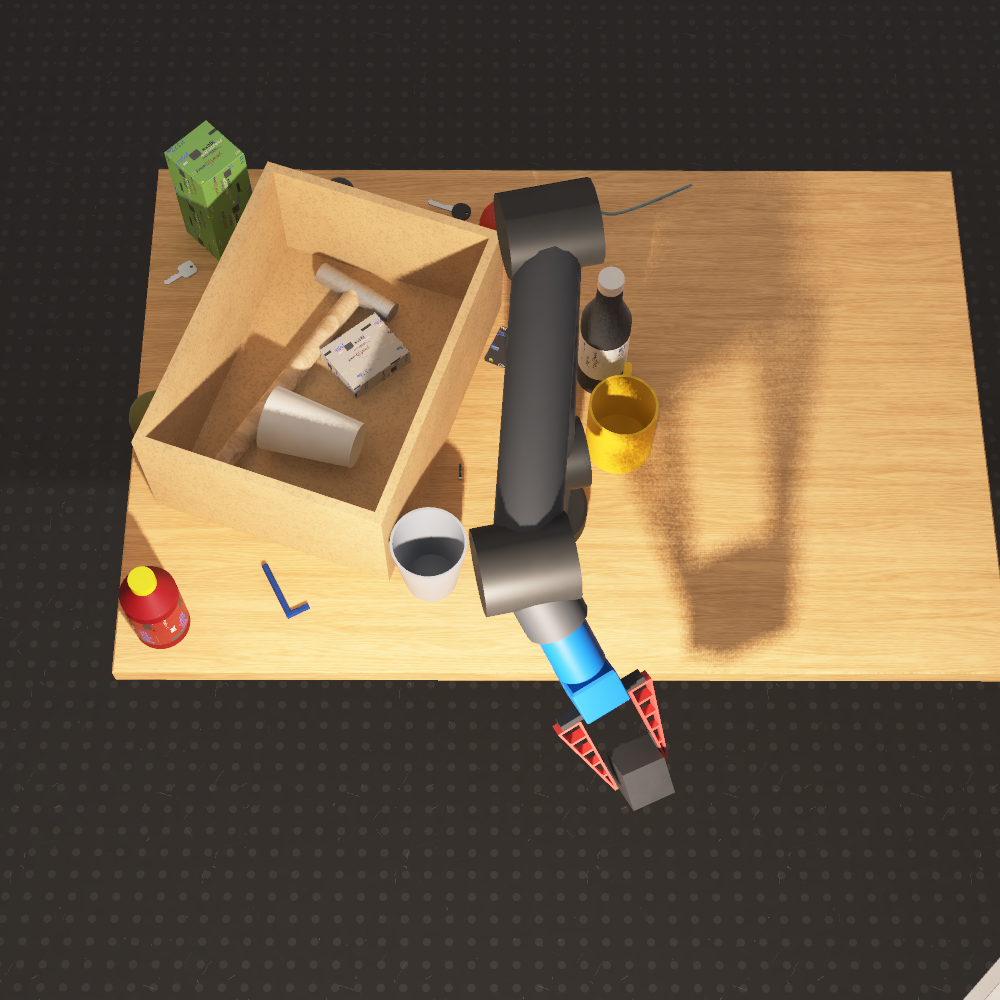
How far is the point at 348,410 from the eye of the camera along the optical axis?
221.5 cm

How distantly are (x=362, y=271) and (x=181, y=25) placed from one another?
1302 millimetres

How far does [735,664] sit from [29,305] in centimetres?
159.9

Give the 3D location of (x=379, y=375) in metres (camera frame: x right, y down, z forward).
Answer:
(-0.149, -0.154, 2.212)

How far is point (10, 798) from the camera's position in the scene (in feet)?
9.079

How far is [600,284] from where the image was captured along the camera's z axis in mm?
2027

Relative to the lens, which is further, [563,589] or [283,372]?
[283,372]

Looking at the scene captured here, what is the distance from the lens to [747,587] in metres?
2.124

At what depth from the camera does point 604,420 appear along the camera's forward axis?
2209mm

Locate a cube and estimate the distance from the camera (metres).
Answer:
(640, 772), 1.711 metres

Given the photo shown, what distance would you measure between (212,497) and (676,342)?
61.6 cm

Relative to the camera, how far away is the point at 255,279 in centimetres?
222.4

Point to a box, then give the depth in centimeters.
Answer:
(365, 355), 221.5 centimeters

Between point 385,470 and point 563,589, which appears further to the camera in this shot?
point 385,470

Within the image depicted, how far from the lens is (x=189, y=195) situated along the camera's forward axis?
220.5 cm

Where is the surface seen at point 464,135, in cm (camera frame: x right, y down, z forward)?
(-6.5, -66.5, 327.2)

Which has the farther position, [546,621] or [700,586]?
[700,586]

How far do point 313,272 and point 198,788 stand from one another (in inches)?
35.78

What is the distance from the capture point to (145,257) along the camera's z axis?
3164 mm
